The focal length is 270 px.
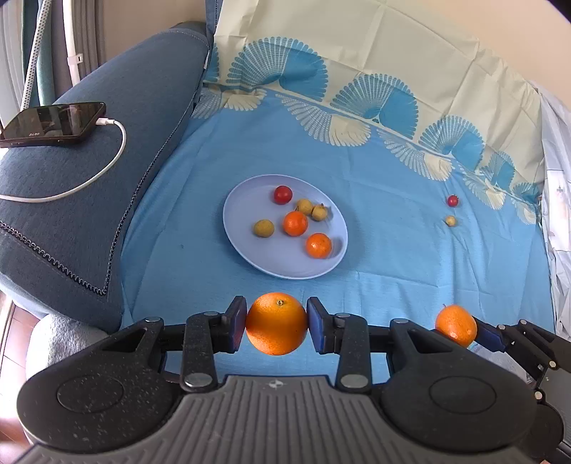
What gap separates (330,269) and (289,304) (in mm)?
240

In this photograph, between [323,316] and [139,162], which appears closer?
[323,316]

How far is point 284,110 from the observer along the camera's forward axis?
0.570 m

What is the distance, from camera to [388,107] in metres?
0.629

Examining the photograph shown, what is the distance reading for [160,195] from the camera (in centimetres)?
38.2

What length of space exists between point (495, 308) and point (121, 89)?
0.806 meters

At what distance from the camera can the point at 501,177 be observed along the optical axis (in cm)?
73.4

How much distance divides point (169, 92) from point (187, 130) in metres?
0.107

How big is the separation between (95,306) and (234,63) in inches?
22.94

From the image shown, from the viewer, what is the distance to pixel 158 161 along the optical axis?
39.4 cm

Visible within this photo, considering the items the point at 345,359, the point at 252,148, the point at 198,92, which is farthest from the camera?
the point at 198,92

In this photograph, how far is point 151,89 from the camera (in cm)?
34.0

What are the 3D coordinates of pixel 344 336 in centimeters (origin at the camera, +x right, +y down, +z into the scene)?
(2.3, 3.4, 8.5)

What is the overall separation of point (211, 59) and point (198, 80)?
71mm

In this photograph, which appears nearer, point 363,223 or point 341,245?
point 341,245

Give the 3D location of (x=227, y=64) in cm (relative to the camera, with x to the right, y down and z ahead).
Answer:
(-12.2, -41.8, 52.8)

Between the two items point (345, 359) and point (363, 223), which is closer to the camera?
point (345, 359)

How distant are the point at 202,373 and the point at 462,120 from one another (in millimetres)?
902

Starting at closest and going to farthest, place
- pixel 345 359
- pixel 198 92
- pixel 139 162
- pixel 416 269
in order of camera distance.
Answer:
pixel 345 359, pixel 139 162, pixel 416 269, pixel 198 92

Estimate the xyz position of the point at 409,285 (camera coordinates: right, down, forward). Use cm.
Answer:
(22.4, 7.8, 40.9)

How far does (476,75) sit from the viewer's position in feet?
1.659

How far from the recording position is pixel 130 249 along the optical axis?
32.6 centimetres

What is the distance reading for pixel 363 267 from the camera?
1.334 feet
